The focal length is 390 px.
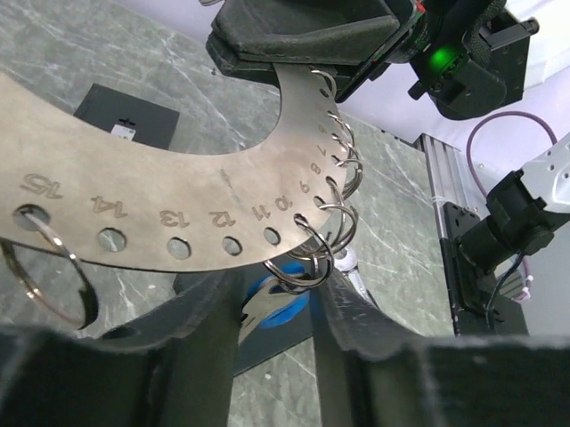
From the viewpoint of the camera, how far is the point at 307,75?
0.449 ft

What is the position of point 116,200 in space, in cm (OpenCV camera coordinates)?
(-2.8, -0.2, 6.4)

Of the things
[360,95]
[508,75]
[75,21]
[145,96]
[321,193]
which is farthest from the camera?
[360,95]

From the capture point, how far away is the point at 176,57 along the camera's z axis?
1.913ft

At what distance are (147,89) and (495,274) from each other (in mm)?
552

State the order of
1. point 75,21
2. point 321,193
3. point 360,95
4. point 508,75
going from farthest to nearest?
point 360,95 → point 75,21 → point 508,75 → point 321,193

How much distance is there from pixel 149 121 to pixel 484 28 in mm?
343

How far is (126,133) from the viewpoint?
415mm

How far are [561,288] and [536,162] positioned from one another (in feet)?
0.96

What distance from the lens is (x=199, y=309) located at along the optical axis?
8.9 cm

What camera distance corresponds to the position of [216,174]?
0.270 feet

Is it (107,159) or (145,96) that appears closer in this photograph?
(107,159)

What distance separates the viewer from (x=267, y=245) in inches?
3.22

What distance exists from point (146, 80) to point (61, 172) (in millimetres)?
515

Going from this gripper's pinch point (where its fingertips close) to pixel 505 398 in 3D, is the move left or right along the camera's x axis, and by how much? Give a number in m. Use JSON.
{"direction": "right", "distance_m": 0.021}

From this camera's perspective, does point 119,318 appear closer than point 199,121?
Yes

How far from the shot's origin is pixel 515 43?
24.7 centimetres

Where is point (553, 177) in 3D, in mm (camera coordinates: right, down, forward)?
(307, -41, 430)

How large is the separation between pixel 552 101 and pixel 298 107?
751 mm

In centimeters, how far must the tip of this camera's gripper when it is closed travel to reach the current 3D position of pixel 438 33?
20.5

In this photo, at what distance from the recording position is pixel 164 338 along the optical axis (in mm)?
69

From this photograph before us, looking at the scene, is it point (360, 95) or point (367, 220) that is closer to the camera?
point (367, 220)

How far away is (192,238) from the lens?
0.230 feet

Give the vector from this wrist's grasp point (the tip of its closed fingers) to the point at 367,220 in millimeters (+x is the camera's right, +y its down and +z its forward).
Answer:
(116, -9, 376)

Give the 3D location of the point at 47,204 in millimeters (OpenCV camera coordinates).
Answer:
(-35, -1, 57)

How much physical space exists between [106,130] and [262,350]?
10.88 inches

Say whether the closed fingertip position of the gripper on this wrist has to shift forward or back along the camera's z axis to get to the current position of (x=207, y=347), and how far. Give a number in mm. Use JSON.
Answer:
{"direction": "back", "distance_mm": 70}
